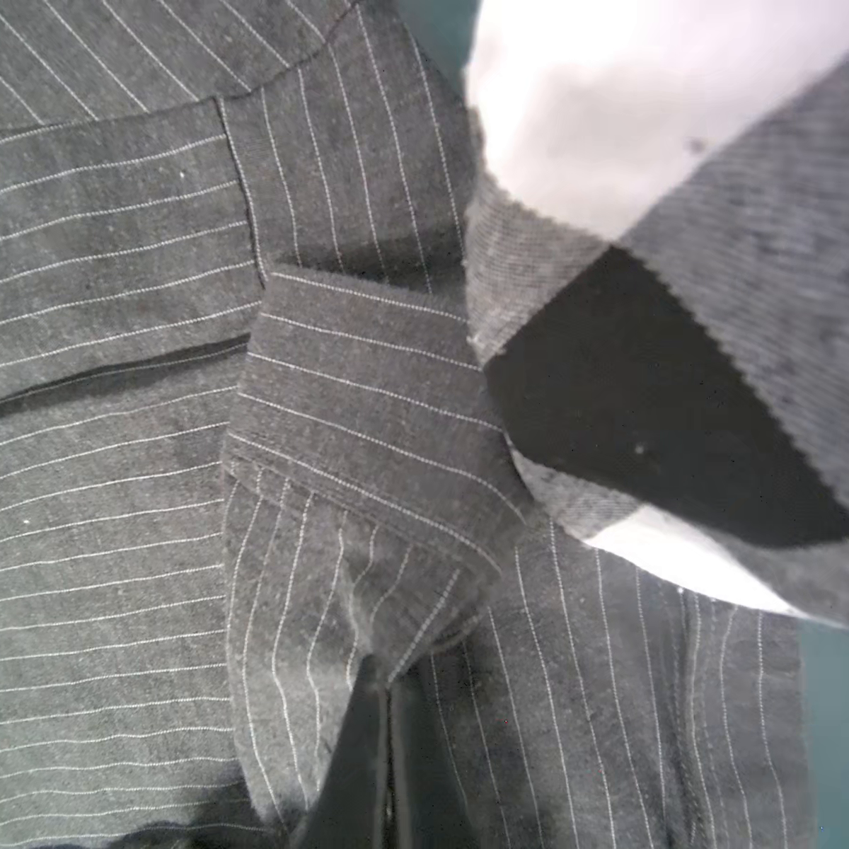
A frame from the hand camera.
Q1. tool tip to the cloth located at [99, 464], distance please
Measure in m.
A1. 0.118 meters

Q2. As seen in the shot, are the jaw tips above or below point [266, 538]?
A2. below

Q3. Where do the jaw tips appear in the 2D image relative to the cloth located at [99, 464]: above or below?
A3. below

